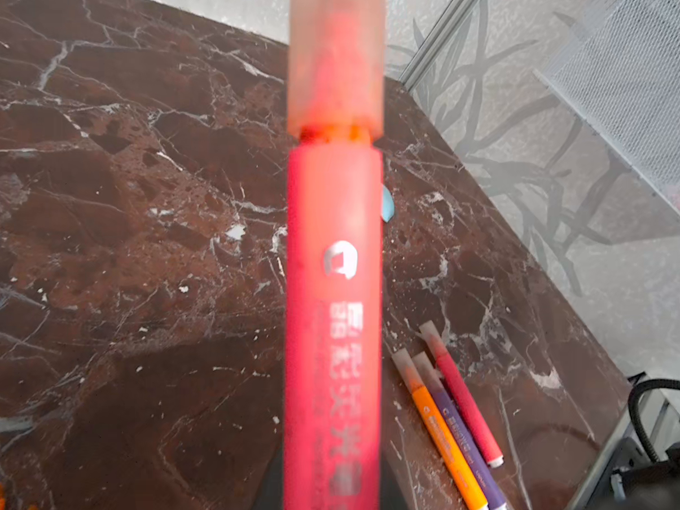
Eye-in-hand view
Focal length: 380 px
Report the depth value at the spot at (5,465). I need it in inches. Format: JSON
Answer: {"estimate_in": 7.4}
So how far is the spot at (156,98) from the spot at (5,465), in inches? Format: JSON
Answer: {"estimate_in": 12.8}
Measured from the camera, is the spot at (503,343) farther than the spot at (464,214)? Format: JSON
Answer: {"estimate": false}
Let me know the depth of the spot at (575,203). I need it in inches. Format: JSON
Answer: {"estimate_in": 28.0}
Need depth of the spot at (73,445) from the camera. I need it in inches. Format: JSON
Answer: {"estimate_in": 8.1}
